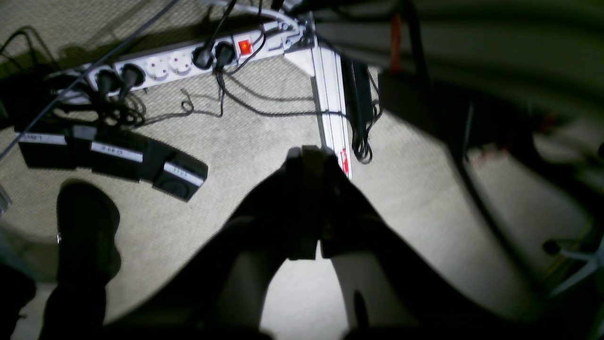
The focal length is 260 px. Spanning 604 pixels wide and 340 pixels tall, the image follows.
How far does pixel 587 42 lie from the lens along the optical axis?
0.104 m

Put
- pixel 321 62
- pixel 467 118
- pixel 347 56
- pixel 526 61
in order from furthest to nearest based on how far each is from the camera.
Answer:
pixel 321 62, pixel 347 56, pixel 467 118, pixel 526 61

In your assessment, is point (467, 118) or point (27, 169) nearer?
point (467, 118)

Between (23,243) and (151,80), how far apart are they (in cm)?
63.6

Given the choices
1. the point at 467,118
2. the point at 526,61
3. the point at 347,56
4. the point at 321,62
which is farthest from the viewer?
the point at 321,62

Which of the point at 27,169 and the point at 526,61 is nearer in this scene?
the point at 526,61

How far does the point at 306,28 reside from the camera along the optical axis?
0.468 meters

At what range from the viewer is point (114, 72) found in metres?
0.437

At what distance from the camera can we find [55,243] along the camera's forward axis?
0.691m

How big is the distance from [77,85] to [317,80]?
451 mm

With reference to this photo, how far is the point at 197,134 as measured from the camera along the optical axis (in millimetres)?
625

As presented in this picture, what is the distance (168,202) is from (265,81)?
1.394 feet

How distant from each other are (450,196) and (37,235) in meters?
1.284

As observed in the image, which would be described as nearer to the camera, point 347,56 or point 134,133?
point 347,56

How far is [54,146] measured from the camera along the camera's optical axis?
0.534m

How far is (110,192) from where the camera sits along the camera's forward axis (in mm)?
659

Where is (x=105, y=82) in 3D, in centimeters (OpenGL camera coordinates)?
(-34.6, 15.5, -43.6)

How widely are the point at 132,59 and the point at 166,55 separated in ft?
0.180

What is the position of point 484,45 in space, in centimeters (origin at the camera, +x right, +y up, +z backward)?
(10.4, 7.4, -14.8)

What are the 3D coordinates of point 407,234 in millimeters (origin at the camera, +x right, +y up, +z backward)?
(403, -249, -1022)

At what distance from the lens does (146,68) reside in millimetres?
449

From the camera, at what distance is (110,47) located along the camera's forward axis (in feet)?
1.635

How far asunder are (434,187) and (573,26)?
2.878ft
